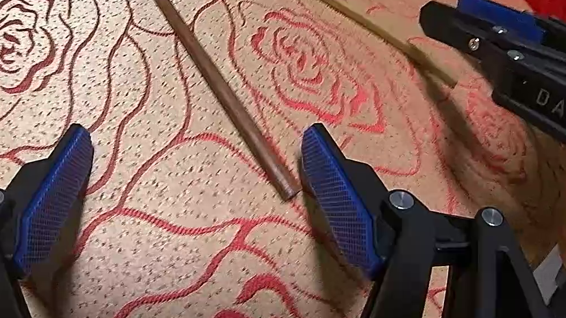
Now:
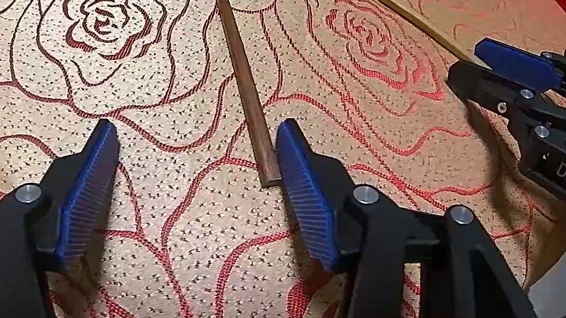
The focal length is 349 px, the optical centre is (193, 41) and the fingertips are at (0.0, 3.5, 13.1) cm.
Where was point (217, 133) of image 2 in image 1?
[112, 179]
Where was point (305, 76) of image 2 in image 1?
[218, 111]
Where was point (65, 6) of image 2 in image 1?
out of view
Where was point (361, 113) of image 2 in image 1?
[281, 155]
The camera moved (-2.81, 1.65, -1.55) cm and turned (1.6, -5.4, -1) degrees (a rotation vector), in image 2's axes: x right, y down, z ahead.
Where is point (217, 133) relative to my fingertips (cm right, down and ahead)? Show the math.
In image 1: (112, 179)
Lens distortion: too large to triangulate
Estimated depth ≈ 13.1 cm
Right of the camera = (x − centre x) × depth ÷ focal length = (217 − 193) × 13.1 ÷ 349 = 0.9 cm
Down from the camera = (y − centre y) × depth ÷ focal length = (133 − 41) × 13.1 ÷ 349 = 3.5 cm
Offset = (right, down, depth) − fingertips = (0.9, 3.5, 13.1) − (0.0, 3.5, 13.1) = (0.9, 0.0, 0.0) cm
Between the fingers? yes
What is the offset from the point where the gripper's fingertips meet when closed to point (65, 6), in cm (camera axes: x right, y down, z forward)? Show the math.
In image 1: out of view, so can't triangulate
Estimated depth ≈ 18.5 cm
Right of the camera ≈ -7.1 cm
Down from the camera ≈ -2.0 cm
Offset = (right, down, depth) − fingertips = (-7.1, -2.0, 18.5) − (0.0, 3.5, 13.1) = (-7.1, -5.5, 5.4) cm
Between the fingers? no
